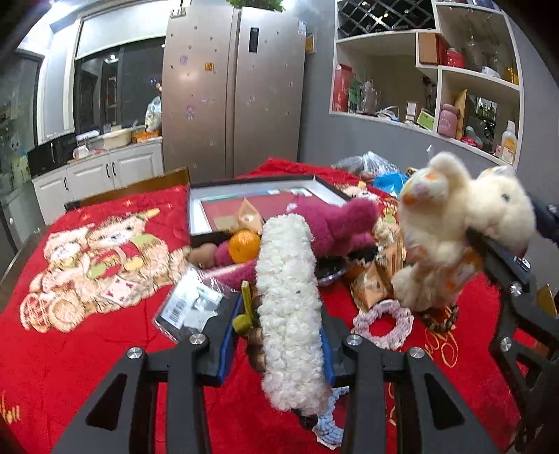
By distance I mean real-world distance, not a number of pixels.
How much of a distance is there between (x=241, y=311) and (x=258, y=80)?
1380 millimetres

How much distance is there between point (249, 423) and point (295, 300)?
12.2cm

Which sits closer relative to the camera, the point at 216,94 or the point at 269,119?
the point at 216,94

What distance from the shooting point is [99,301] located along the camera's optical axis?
7.65 inches

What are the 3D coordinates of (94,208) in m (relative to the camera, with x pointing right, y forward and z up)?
(-0.462, 0.398, 0.082)

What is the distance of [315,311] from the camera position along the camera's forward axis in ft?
0.296

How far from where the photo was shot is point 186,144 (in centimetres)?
110.3

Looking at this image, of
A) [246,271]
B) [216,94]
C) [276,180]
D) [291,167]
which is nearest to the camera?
[246,271]

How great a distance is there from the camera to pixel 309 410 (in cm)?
6.5

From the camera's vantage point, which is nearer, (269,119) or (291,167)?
(291,167)

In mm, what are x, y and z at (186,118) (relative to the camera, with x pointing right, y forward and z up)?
(-513, 1011, 706)

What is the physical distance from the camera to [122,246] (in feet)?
0.953

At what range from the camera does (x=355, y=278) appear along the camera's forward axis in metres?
0.251

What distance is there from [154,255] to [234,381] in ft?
0.709

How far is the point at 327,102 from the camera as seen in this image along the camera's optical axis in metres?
1.086

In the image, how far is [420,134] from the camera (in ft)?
2.118

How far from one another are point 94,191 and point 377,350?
6.387 feet
